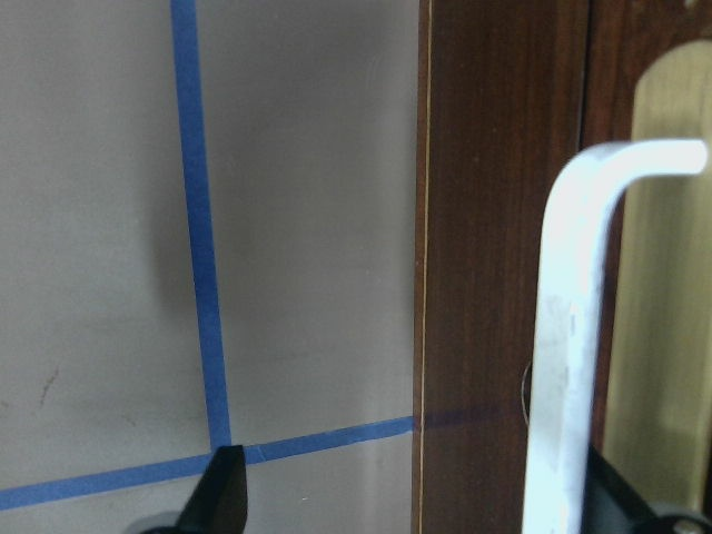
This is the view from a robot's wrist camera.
Relative to the camera, the white U-shaped handle sits at a depth of 11 cm.
In the plane normal to the approach direction, the tool must move to align with the white U-shaped handle by 3 cm right and 8 cm up.
